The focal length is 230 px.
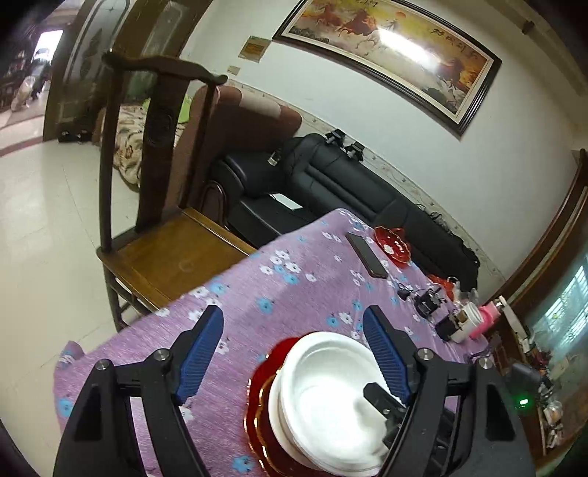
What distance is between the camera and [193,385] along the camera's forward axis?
0.070 metres

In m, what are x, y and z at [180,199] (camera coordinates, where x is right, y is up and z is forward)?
(-0.430, 0.183, 0.771)

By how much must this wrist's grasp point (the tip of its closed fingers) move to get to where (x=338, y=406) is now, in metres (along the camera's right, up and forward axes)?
(0.042, -0.114, 0.039)

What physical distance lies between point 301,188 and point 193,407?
1.531 m

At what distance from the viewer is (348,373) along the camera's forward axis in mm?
198

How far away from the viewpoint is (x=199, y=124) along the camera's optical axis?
0.618 metres

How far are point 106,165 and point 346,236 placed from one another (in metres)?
0.644

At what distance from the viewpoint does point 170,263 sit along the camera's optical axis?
0.587 m

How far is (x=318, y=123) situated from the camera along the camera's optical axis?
1.706 m

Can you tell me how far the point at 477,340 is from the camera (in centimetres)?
60.3

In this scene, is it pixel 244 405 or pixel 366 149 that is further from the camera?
pixel 366 149

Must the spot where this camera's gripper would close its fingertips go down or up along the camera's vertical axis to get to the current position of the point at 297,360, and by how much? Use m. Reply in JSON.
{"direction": "down", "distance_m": 0.055}

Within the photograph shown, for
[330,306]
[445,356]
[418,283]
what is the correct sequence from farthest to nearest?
1. [418,283]
2. [445,356]
3. [330,306]

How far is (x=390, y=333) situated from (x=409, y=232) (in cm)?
158.7

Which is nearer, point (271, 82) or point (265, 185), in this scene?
point (265, 185)

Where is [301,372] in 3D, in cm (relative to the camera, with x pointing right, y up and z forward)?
(0.7, -10.8, 17.3)

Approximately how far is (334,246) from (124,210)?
148.1 centimetres

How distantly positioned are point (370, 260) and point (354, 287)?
156 millimetres

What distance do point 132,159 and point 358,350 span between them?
182.8 centimetres

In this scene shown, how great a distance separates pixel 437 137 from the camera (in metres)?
1.350

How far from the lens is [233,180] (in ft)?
4.062

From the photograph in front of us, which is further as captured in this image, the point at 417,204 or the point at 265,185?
the point at 417,204

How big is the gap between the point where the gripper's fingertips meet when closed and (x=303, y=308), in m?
0.210

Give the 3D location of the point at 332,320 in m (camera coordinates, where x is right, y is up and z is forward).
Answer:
(0.063, -0.118, 0.347)

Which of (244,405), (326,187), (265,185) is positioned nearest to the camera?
(244,405)

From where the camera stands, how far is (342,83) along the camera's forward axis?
4.877ft

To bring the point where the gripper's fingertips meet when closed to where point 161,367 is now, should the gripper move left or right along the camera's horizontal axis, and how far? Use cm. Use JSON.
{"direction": "left", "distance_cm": 4.8}
